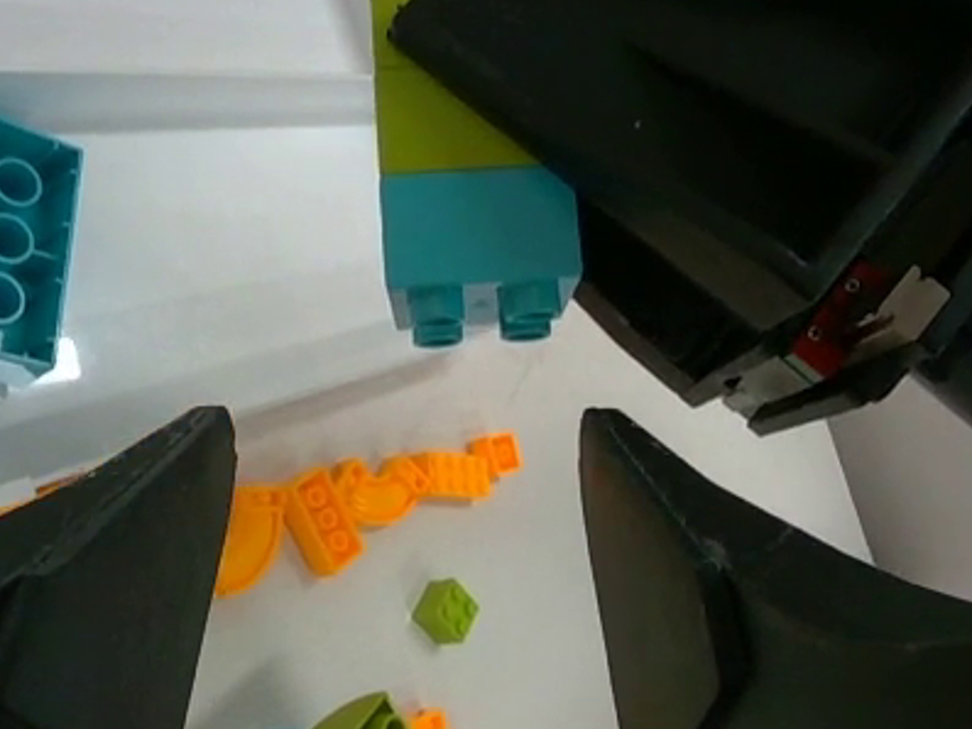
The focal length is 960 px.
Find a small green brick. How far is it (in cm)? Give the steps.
Location: (444, 607)
Opposite edges: (426, 635), (465, 588)
Apparent span = sqrt((465 - 426)**2 + (635 - 588)**2) = 61 px
Actual span ~ 2.1 cm
Distance = focal length * actual span / apparent span = 960 * 2.1 / 61 = 33.0 cm
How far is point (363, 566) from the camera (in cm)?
32.2
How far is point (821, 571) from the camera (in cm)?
8.2
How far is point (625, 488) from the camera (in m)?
0.113
